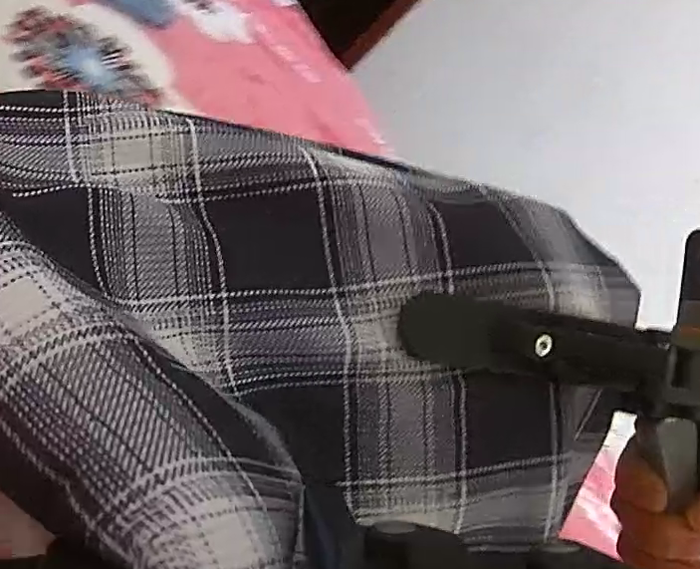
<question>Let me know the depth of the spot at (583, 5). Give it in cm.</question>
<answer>Approximately 177 cm</answer>
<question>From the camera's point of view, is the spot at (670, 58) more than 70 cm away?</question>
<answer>Yes</answer>
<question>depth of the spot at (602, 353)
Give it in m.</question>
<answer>Approximately 0.21 m</answer>
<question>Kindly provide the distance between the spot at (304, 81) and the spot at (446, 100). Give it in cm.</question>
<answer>Approximately 114 cm</answer>
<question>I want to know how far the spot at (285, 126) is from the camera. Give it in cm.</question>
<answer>Approximately 72 cm</answer>
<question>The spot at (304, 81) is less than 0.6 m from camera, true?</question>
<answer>No</answer>
